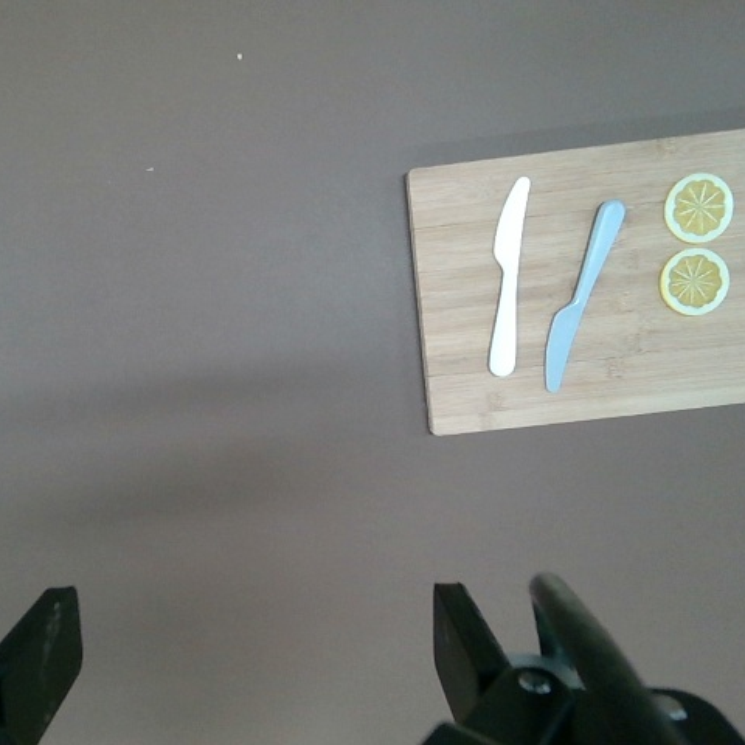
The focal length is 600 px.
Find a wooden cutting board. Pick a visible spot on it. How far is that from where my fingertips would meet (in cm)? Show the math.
Where the fingertips would meet: pixel (256, 593), depth ≈ 16.4 cm
Wooden cutting board: pixel (644, 357), depth ≈ 52.9 cm
Forward = object depth − fingertip depth = 52.9 − 16.4 = 36.5 cm
Right of the fingertips ≈ 32.1 cm
Down from the fingertips ≈ -7.5 cm
Straight-line distance = √(forward² + right² + down²) = √(36.5² + 32.1² + (-7.5)²) = 49.2 cm
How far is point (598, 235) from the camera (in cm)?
51.7
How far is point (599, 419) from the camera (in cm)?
54.8
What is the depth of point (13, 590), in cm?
58.5
